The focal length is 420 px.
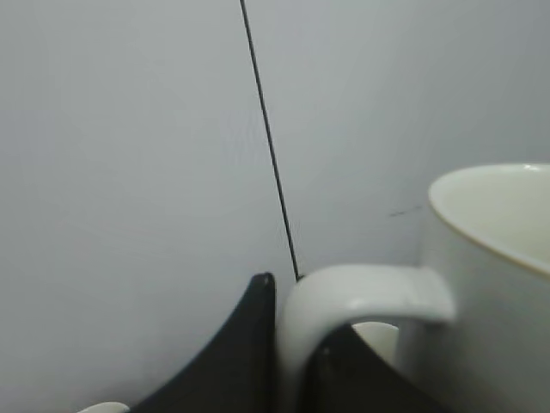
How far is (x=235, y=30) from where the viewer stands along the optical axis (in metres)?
0.408

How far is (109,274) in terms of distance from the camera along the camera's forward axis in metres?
0.438

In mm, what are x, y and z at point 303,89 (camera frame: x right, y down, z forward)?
(30, -107, 441)

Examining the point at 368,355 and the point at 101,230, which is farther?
the point at 101,230

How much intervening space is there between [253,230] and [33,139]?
8.98 inches

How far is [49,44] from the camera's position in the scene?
374mm

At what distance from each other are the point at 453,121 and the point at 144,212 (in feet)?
1.188

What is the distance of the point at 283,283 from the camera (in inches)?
19.28

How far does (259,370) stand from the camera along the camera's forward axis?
7.3cm

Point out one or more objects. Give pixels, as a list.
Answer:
- white cup (481,293)

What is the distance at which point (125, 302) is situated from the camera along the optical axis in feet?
1.473

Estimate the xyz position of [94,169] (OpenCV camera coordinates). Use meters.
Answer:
(-0.174, -0.022, 0.408)

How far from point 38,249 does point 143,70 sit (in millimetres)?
201

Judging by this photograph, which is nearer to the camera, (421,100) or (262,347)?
(262,347)

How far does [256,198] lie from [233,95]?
0.361ft

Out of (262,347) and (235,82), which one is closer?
(262,347)

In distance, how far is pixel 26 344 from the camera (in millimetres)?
435

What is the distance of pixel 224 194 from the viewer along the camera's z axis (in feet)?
1.465
